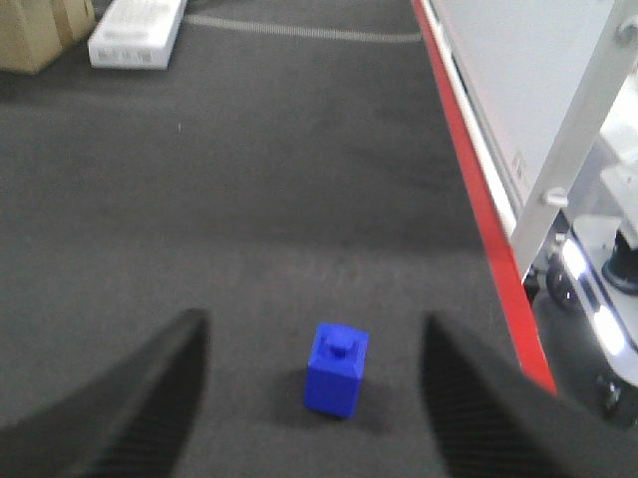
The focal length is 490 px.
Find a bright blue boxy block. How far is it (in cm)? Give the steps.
Pixel: (337, 356)
Opposite edges: (308, 362), (362, 375)
Span in pixels = √((362 − 308)² + (375 − 362)²) = 56 px
Physical span ≈ 4.5 cm
Depth = focal length × physical span / span in pixels = 490 × 4.5 / 56 = 39.4 cm
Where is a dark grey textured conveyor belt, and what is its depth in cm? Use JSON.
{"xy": [269, 183], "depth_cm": 70.7}
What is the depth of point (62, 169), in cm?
69.9
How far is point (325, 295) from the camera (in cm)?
55.6
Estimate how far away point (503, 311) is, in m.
0.555
